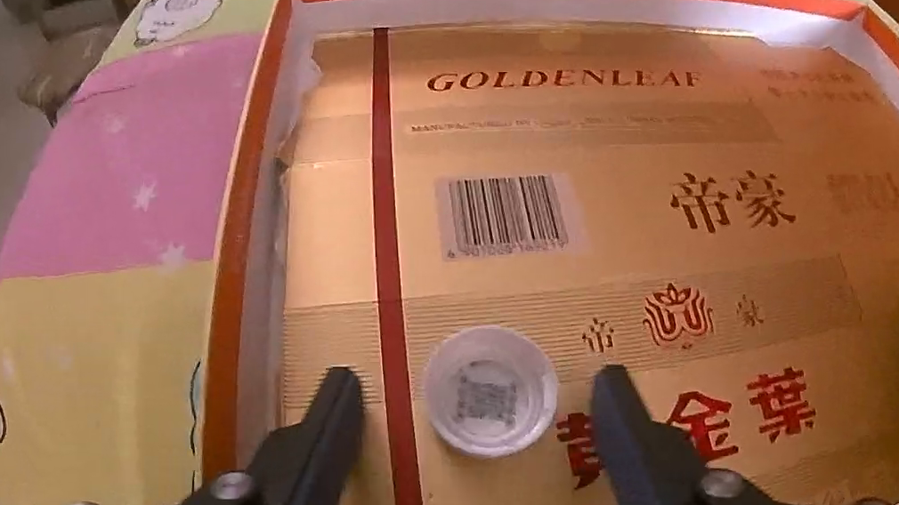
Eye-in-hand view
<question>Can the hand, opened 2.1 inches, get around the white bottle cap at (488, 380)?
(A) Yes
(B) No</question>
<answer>(A) Yes</answer>
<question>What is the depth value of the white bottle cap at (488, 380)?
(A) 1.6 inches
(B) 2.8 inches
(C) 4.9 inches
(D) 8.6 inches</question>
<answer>(C) 4.9 inches</answer>
